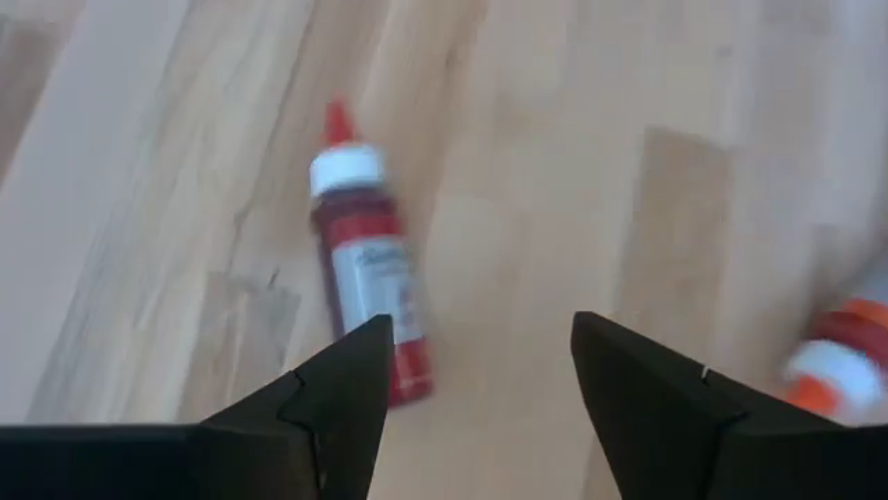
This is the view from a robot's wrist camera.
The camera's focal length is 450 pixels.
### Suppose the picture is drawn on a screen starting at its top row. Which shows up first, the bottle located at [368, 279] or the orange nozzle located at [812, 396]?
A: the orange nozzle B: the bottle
B

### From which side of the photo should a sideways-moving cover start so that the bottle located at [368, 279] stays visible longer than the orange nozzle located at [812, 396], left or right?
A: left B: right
B

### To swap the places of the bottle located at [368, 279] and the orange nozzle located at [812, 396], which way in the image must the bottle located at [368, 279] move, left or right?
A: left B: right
B

